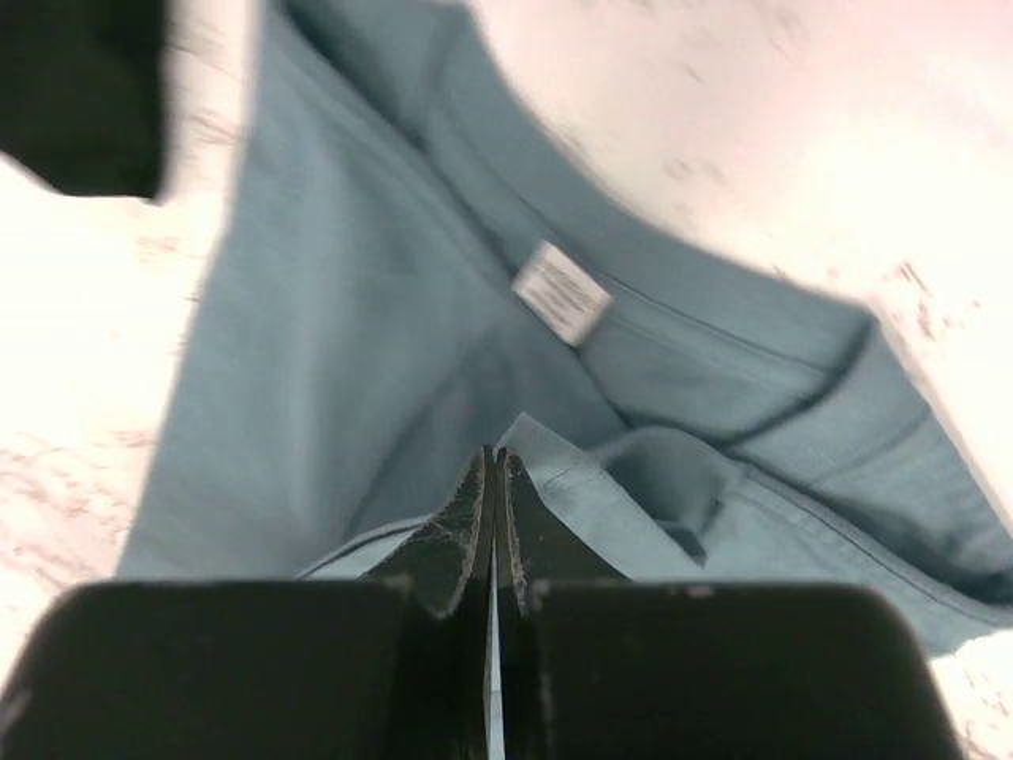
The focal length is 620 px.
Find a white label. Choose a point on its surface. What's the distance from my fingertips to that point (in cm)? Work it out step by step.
Where the fingertips would meet: pixel (495, 468), depth ≈ 14.9 cm
White label: pixel (554, 285), depth ≈ 18.5 cm
Ahead = object depth - fingertip depth = 18.5 - 14.9 = 3.6 cm
Right of the fingertips ≈ 1.7 cm
Down from the fingertips ≈ -4.9 cm
Straight-line distance = sqrt(ahead^2 + right^2 + down^2) = sqrt(3.6^2 + 1.7^2 + (-4.9)^2) = 6.3 cm
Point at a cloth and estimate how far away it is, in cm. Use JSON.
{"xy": [364, 349], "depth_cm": 22.9}
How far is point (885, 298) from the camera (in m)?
0.17
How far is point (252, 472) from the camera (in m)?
0.28
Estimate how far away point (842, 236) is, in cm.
16.4
